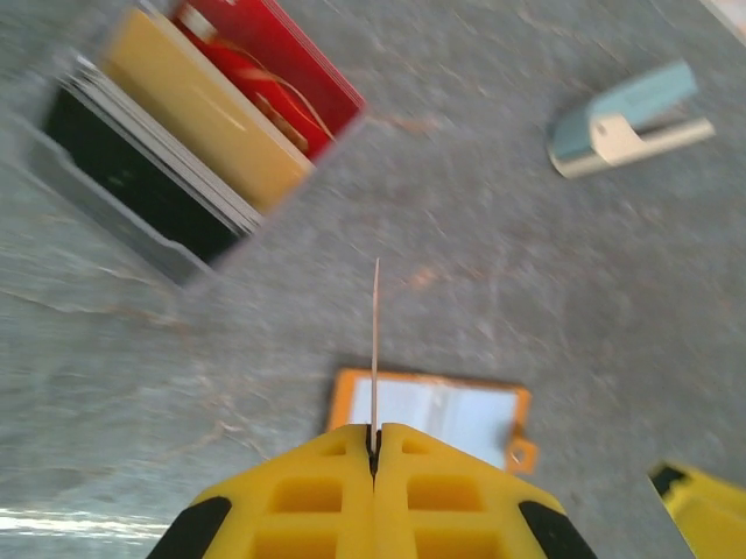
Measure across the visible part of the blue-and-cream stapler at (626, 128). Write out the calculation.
Physical span ≈ 5.5 cm
Endpoints: (612, 88), (637, 158)
Span in the image = √((637 - 612)² + (158 - 88)²) = 74 px
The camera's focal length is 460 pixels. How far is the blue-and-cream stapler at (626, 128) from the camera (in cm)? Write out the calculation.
Depth = focal length · physical span / span in the image = 460 · 5.5 / 74 = 34.2 cm
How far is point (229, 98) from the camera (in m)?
0.191
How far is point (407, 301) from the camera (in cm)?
30.1
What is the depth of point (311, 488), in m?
0.071
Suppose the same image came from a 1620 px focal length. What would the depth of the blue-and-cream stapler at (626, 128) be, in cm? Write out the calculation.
Depth = focal length · physical span / span in the image = 1620 · 5.5 / 74 = 120.4 cm
